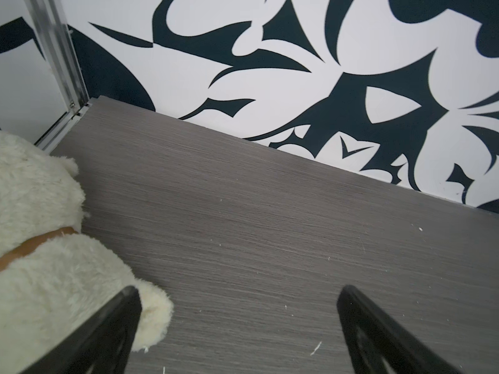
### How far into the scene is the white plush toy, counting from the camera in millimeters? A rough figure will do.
About 188 millimetres

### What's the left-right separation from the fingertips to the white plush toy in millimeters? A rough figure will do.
Left 206 millimetres

